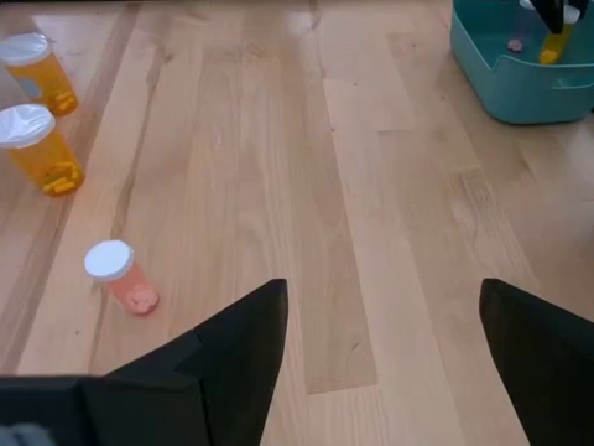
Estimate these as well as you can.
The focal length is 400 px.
### Relative to the gripper, is the pink bottle at (113,268) on the left? Yes or no?
yes

### the 3d offset from hand to the white cap at (22,124) in hand frame
A rough figure will do. Answer in a sentence.
The fingertips need to go 259 millimeters left, 20 millimeters up and 216 millimeters forward.

### The pink bottle at (113,268): how far in front of the fingers, along the direction the hand points? A rough figure will do. Tell me briefly.
120 millimeters.

